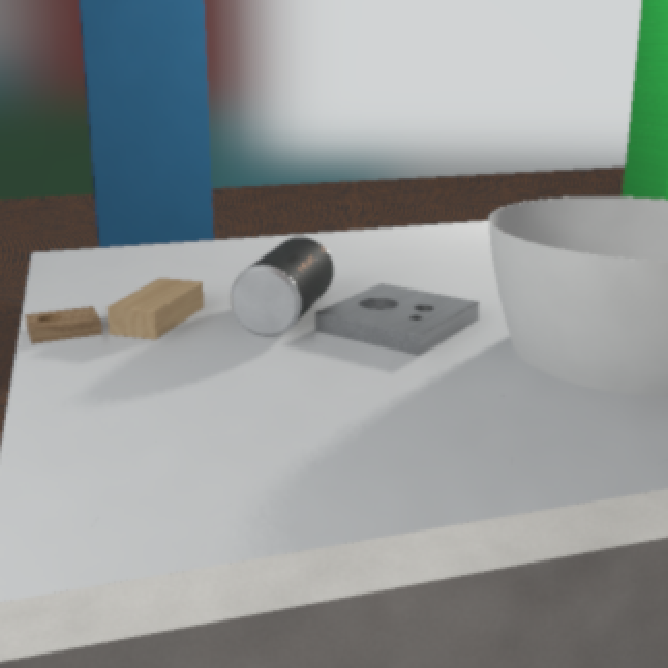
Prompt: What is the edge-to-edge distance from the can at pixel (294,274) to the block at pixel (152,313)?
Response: 2 inches

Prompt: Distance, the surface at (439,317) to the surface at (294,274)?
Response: 5 inches

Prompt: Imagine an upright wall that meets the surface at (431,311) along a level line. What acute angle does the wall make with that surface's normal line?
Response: 2 deg

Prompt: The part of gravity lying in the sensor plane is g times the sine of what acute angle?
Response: 70 deg

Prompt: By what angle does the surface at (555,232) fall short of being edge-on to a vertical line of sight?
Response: 11 deg

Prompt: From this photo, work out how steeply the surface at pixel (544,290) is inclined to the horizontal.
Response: 78 deg

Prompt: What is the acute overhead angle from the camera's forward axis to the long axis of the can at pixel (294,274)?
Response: 15 deg

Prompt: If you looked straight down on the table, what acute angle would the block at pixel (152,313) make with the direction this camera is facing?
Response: 17 deg

